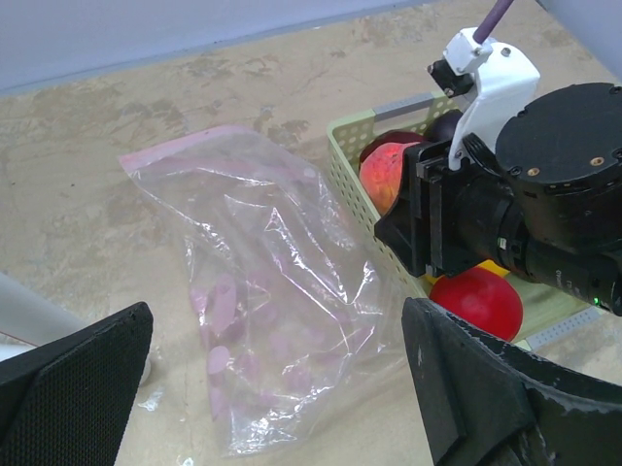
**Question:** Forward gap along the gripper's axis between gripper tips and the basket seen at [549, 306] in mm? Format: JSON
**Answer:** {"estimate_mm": 156}

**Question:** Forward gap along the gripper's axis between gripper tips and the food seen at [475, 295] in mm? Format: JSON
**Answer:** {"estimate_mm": 121}

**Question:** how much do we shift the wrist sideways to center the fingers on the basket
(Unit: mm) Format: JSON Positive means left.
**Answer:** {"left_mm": -267}

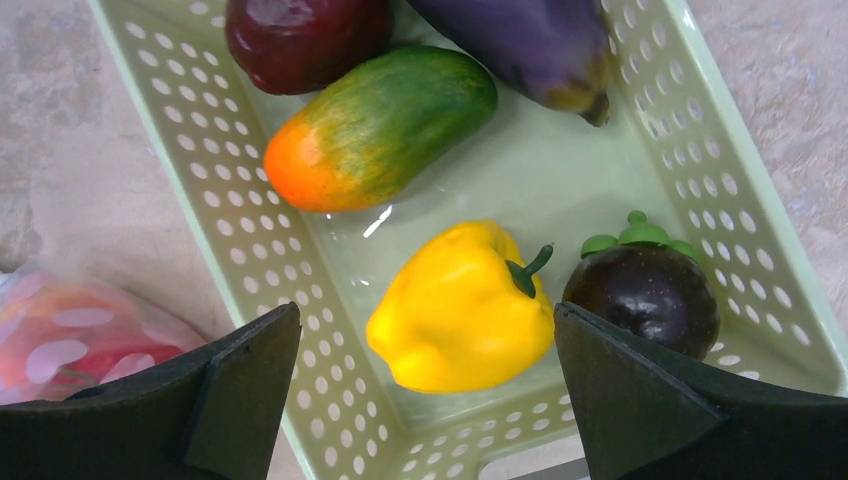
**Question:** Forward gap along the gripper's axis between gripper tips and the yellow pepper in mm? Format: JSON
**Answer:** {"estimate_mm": 17}

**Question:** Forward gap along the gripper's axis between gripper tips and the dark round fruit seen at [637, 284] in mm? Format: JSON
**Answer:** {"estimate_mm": 24}

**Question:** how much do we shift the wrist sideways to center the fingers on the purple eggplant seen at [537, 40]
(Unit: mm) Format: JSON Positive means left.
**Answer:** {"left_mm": -46}

